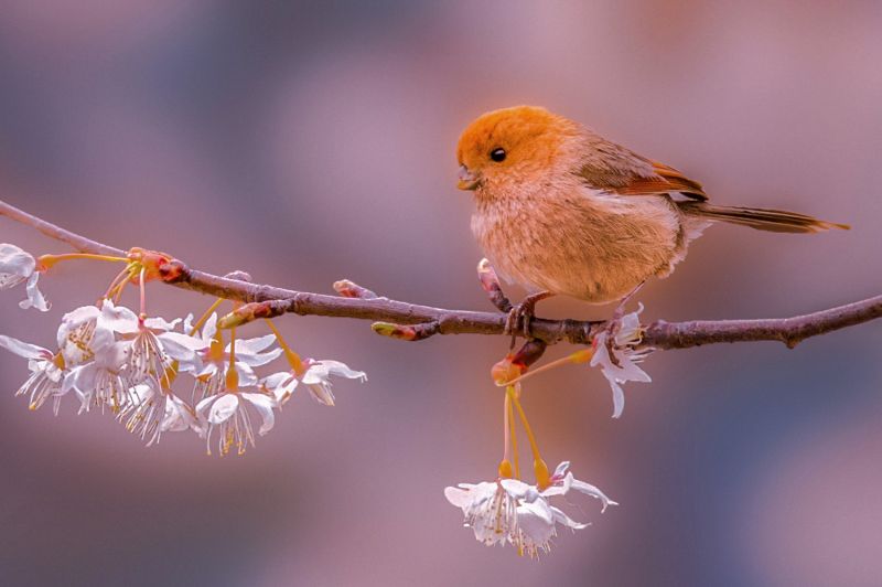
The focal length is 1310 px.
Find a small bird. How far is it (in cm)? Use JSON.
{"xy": [585, 209], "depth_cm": 37.9}
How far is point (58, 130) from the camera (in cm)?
51.8
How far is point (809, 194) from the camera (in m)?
0.50
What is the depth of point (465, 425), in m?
0.52
